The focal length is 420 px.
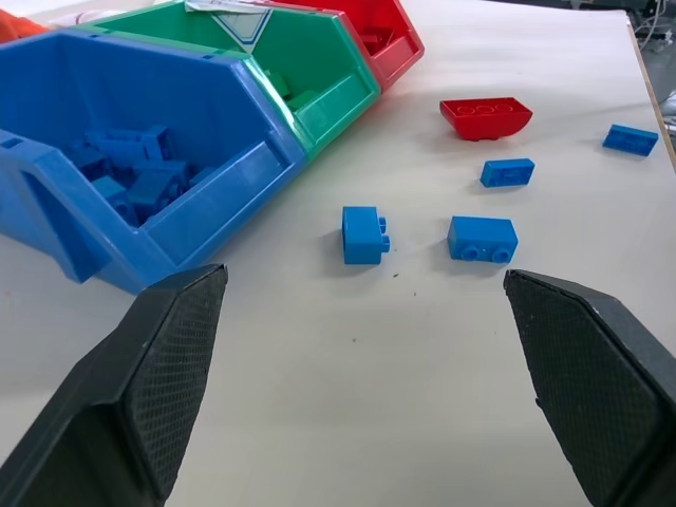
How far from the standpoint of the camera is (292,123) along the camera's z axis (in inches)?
9.26

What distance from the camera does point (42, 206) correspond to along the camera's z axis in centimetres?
17.4

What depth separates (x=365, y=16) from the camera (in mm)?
386

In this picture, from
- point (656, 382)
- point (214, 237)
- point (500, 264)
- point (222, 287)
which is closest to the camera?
point (656, 382)

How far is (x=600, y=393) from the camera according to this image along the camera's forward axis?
66mm

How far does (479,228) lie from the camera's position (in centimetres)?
21.6

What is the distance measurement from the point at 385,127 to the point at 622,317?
0.29m

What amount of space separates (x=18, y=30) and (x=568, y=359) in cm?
45.2

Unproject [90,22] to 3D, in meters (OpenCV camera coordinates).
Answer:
(-0.169, -0.159, 0.281)

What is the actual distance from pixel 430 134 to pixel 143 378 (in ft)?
1.01

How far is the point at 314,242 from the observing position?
0.23 m

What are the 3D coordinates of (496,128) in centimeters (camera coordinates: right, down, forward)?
(12.1, -9.5, 31.3)

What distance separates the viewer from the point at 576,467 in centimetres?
7.2

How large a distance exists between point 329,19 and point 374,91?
5.9 centimetres

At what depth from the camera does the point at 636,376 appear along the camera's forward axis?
6.0 cm

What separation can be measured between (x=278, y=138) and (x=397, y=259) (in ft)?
0.29

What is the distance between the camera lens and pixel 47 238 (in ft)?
0.61

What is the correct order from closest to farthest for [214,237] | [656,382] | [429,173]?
1. [656,382]
2. [214,237]
3. [429,173]

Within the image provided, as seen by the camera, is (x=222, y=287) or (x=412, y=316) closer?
(x=222, y=287)

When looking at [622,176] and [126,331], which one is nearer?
[126,331]

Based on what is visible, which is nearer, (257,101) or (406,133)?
(257,101)

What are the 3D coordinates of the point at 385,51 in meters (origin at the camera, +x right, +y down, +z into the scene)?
(0.040, -0.170, 0.346)

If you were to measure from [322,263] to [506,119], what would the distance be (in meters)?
0.19
